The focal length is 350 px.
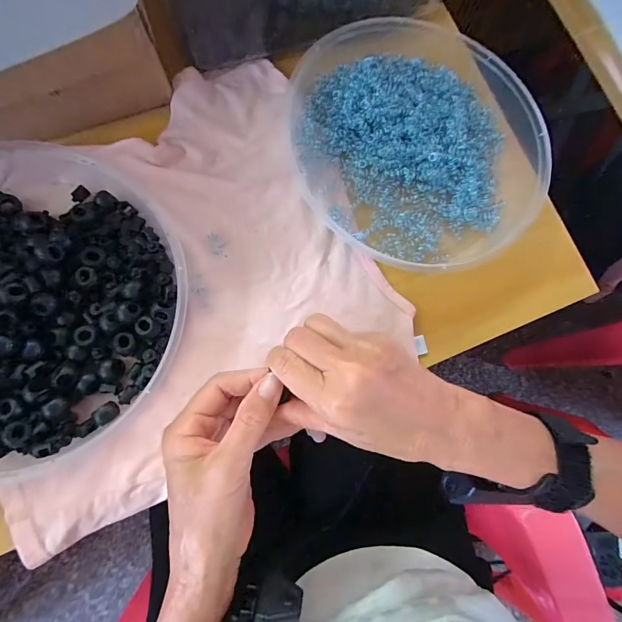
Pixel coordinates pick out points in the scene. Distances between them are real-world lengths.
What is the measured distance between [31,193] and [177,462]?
251 mm

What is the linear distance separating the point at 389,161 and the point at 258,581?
13.60 inches

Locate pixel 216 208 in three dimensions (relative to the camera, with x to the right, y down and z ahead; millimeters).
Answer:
(-81, -89, 301)

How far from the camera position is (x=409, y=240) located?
0.306 metres

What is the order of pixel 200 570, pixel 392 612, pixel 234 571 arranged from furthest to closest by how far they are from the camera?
pixel 392 612, pixel 234 571, pixel 200 570

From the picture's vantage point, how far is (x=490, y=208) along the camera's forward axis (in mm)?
322

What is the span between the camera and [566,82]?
49.1cm

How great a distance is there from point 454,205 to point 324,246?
126 mm

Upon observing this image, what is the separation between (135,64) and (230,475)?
306 millimetres

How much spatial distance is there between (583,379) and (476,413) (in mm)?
856

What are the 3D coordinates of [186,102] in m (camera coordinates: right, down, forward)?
(-0.111, -0.185, 0.309)

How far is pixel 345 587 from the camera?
298 millimetres

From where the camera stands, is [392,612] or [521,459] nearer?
[521,459]

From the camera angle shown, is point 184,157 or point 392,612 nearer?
point 392,612

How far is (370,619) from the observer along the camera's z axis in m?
0.254

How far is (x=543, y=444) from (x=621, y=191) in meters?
0.457

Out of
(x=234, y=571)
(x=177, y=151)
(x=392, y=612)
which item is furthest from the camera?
(x=177, y=151)

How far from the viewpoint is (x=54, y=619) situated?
0.660 meters

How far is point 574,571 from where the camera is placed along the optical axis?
12.37 inches

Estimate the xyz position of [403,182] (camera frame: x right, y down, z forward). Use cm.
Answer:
(8.4, -11.6, 31.4)

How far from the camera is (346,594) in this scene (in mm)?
292

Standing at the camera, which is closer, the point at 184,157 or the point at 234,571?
the point at 234,571

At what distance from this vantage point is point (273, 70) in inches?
13.02
